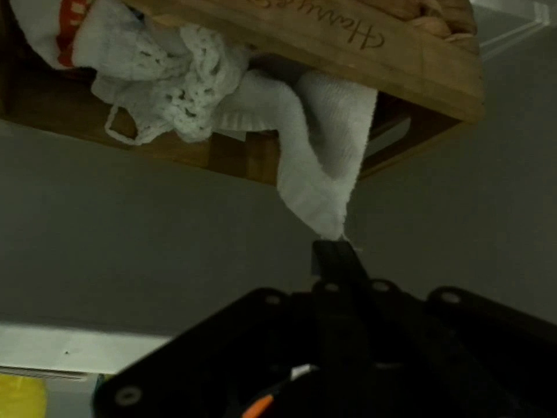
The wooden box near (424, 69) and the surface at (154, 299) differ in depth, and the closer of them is the wooden box near (424, 69).
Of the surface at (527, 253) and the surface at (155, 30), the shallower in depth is the surface at (155, 30).
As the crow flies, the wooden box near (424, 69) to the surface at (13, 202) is 56 centimetres.
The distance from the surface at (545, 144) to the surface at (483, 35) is 11 centimetres.
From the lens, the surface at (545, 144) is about 35 centimetres away.
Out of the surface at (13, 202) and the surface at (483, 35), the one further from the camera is the surface at (13, 202).
